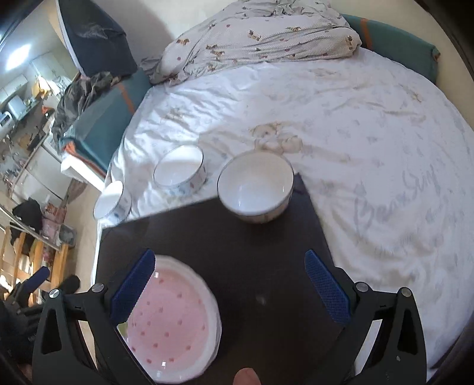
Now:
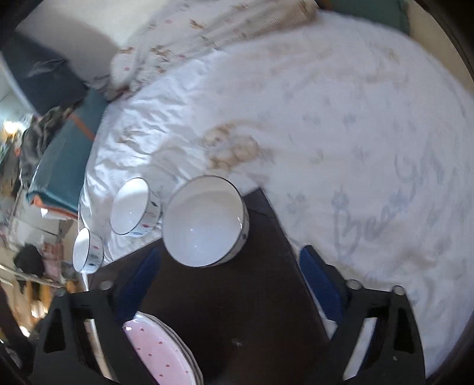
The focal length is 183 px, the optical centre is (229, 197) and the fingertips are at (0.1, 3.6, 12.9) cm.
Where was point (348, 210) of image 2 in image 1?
[365, 198]
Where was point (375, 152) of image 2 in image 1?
[389, 164]
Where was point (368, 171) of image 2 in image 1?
[382, 176]
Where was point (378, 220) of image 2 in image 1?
[387, 209]
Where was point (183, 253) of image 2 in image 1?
[237, 203]
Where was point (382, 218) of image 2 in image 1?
[390, 208]
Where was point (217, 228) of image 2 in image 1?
[267, 190]
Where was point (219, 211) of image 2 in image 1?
[270, 179]
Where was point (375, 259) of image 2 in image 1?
[384, 237]
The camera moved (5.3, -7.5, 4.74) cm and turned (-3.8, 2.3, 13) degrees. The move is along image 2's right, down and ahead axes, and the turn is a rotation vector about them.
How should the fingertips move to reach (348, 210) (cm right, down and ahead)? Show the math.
In image 1: (365, 198)
Lens distortion: too large to triangulate
Depth by eye ≈ 18.5 cm
Right of the camera ≈ 14.2 cm
Down from the camera ≈ 1.6 cm
Offset = (right, down, depth) − fingertips = (14.2, 1.6, 18.5) − (0.1, 3.6, 12.9) = (14.1, -2.0, 5.6) cm
Would the fingertips close on that exact spot? no
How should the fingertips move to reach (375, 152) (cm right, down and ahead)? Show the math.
In image 1: (389, 164)
Lens distortion: too large to triangulate
Depth by eye ≈ 19.0 cm
Right of the camera ≈ 20.5 cm
Down from the camera ≈ -6.2 cm
Offset = (right, down, depth) − fingertips = (20.5, -6.2, 19.0) − (0.1, 3.6, 12.9) = (20.4, -9.8, 6.1) cm
Would the fingertips close on that exact spot? no
